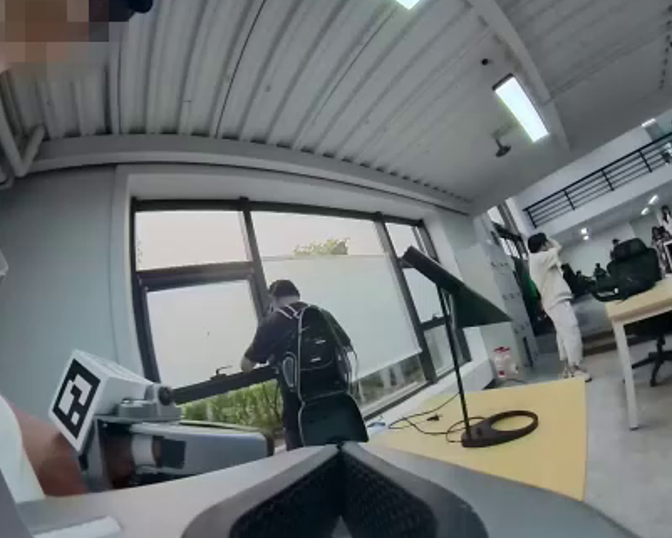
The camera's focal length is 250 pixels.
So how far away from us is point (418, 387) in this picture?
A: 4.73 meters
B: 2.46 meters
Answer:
B
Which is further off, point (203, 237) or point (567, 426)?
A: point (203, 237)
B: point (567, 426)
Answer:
A
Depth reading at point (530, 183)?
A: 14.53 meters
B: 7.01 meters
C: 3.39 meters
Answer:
C
